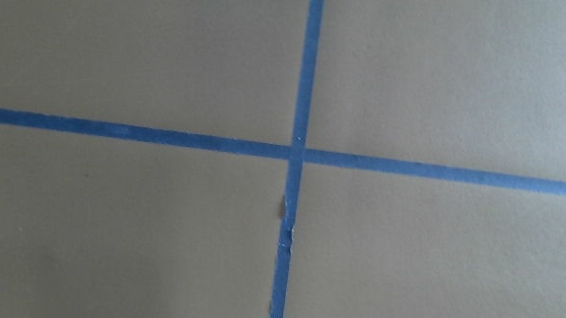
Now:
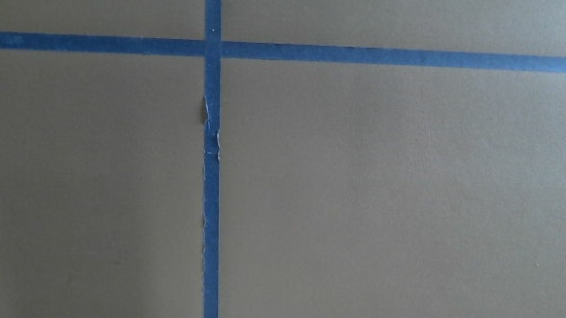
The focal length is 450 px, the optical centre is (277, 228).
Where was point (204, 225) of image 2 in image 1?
[271, 311]
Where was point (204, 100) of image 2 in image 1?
[284, 198]
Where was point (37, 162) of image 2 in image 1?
[125, 241]
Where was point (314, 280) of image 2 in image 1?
out of view
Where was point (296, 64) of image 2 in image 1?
[368, 173]
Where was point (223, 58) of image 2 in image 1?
[305, 163]
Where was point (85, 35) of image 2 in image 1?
[185, 132]
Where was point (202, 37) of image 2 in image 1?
[289, 143]
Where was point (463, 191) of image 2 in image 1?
[509, 298]
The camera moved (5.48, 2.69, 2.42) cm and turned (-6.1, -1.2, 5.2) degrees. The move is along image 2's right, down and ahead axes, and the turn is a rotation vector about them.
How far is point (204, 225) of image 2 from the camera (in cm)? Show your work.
Same point in image 1: (271, 311)
Lens distortion: small
Without the rotation = (271, 311) rotated by (6.1, 1.2, -5.2) degrees = (286, 262)
Shift in x = 286 - 204 = 82 px
Pixels from centre = 286 - 277 = 9 px
Depth = (focal length · move right - pixels from centre · move ahead) / shift = (450 · 5.48 - 9 · 2.42) / 82 = (2466 - 21.78) / 82 = 2444.22 / 82 = 29.8 cm
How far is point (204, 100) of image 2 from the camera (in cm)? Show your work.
Same point in image 1: (284, 198)
Lens distortion: small
Without the rotation = (284, 198) rotated by (6.1, 1.2, -5.2) degrees = (289, 148)
Shift in x = 289 - 204 = 85 px
Pixels from centre = 289 - 277 = 12 px
Depth = (focal length · move right - pixels from centre · move ahead) / shift = (450 · 5.48 - 12 · 2.42) / 85 = (2466 - 29.04) / 85 = 2436.96 / 85 = 28.7 cm
